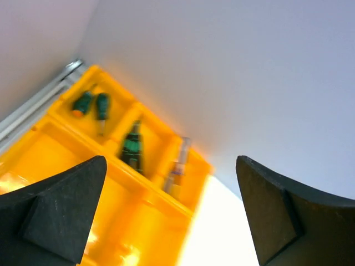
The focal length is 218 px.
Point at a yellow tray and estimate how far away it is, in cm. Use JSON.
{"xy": [33, 161], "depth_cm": 37.9}
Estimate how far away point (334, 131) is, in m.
0.35
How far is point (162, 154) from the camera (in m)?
0.52
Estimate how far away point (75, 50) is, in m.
0.42
